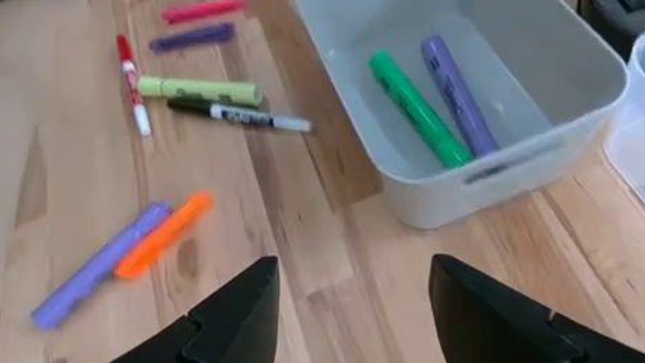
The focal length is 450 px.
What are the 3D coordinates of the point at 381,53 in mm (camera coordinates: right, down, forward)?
(46, -99, 355)

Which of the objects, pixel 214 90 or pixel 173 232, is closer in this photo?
pixel 173 232

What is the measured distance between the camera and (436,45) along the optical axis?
1.138 feet

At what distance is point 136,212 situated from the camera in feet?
1.173

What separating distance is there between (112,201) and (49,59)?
0.222m

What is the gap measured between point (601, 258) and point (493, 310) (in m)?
0.238

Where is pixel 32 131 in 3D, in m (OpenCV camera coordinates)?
(-0.280, -0.048, 0.432)

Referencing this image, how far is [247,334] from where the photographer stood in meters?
0.074

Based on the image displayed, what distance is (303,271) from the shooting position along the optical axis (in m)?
0.304

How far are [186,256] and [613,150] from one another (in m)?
0.302

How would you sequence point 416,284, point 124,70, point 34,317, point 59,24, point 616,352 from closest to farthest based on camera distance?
point 616,352 → point 416,284 → point 34,317 → point 124,70 → point 59,24

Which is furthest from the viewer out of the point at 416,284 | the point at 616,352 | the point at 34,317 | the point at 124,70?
the point at 124,70

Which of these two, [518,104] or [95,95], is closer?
[518,104]

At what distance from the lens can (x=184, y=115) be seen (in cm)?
39.8

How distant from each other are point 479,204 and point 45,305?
0.306 metres

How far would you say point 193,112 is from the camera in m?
0.393

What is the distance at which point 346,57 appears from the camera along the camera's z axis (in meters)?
0.381

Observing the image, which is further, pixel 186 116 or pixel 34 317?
pixel 186 116

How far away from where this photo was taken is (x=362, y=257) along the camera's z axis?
29.9 cm

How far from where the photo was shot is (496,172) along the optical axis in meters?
0.250

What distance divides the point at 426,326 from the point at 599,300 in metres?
0.099

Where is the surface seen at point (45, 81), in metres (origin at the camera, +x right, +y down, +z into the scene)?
(-0.288, -0.104, 0.465)

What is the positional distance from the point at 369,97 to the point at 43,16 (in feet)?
1.372
